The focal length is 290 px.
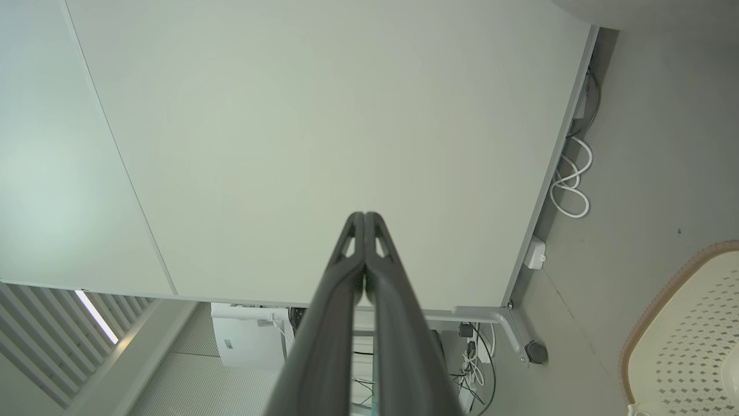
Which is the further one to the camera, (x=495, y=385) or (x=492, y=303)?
(x=495, y=385)

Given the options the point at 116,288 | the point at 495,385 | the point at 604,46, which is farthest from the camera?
the point at 495,385

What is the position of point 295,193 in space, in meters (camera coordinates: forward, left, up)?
(0.774, 0.199, 0.028)

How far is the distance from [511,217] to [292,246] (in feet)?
2.131

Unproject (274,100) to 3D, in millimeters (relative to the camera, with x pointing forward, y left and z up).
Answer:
(655, 219, 242)

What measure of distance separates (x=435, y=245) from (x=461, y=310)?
1.015 feet

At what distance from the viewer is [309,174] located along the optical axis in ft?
2.444

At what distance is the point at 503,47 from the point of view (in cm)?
58.6

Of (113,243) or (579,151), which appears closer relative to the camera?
(579,151)

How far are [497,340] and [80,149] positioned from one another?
61.41 inches

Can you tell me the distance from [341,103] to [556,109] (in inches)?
19.71

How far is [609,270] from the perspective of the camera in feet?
1.967

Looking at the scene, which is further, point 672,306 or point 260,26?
point 260,26

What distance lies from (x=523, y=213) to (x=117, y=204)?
1.172 meters

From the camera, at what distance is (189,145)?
70.8 centimetres

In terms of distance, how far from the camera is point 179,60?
2.010ft

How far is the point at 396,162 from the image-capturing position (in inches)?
28.35

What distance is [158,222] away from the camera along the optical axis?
0.832 metres

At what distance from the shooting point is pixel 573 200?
28.54 inches

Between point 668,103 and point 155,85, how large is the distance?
1.049 m

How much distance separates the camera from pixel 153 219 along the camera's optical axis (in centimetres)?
82.6

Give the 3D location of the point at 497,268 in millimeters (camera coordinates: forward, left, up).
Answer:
(885, -410, -204)

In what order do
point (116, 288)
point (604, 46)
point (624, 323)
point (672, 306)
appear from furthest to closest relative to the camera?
1. point (116, 288)
2. point (604, 46)
3. point (624, 323)
4. point (672, 306)
